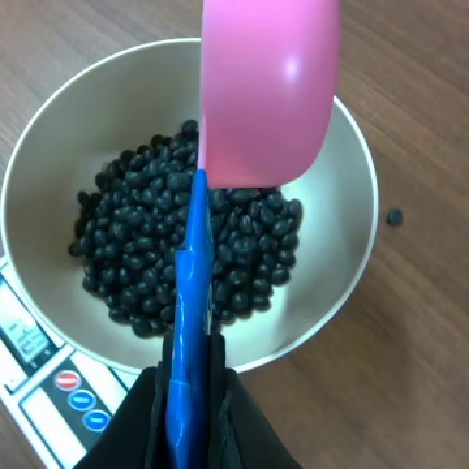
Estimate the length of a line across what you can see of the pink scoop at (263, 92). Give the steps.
Physical span ≈ 3.8 cm
Edge pixels: (200, 92), (333, 94)
Span in pixels = √((333 − 200)² + (94 − 92)²) = 133 px
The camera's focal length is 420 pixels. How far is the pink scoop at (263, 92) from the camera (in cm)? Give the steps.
Depth = focal length × physical span ÷ span in pixels = 420 × 3.8 ÷ 133 = 12.0 cm
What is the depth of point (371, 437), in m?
0.239
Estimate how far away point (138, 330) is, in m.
0.219
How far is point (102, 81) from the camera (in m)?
0.222
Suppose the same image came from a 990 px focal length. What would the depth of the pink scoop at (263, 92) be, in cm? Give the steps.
Depth = focal length × physical span ÷ span in pixels = 990 × 3.8 ÷ 133 = 28.3 cm
